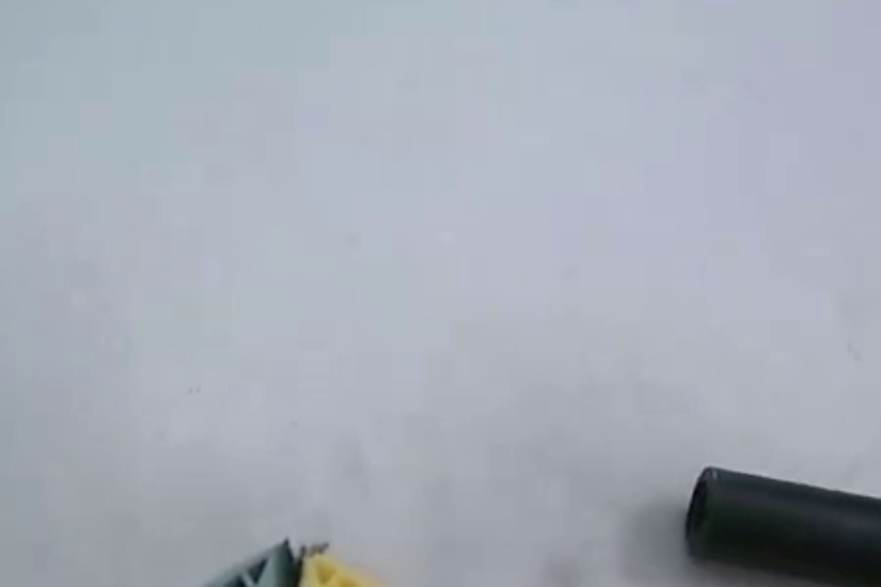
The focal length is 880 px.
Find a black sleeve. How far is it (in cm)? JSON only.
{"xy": [795, 525], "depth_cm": 16.0}
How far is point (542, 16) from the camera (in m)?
0.265
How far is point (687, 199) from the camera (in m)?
0.225
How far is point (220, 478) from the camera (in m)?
0.189
